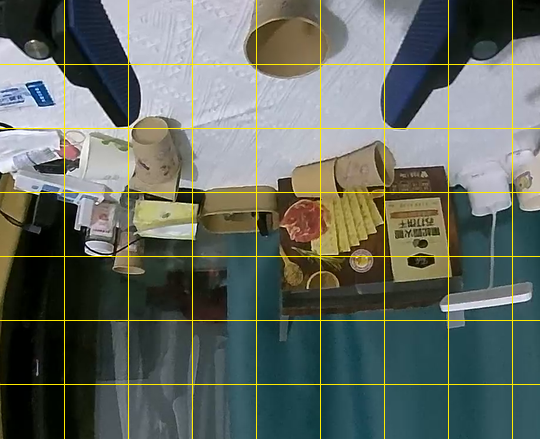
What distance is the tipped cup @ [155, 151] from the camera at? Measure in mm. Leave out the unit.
488

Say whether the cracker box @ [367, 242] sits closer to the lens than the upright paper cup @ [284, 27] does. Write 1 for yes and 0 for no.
0

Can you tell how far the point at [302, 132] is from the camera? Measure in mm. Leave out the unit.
558

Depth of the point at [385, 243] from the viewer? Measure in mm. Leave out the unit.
625

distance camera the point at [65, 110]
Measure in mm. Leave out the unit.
456

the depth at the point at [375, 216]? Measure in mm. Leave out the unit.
646

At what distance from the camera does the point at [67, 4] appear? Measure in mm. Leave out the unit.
61

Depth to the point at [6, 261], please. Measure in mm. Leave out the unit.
858

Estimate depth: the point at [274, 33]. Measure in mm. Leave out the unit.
329

